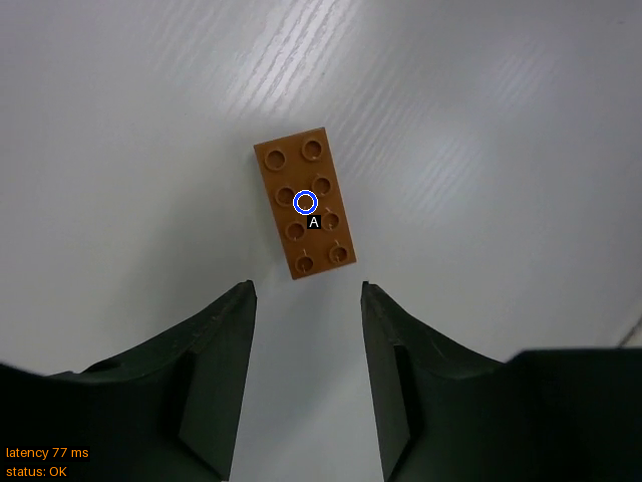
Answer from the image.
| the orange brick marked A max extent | 6.1cm |
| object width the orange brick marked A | 3.0cm |
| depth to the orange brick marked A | 17.0cm |
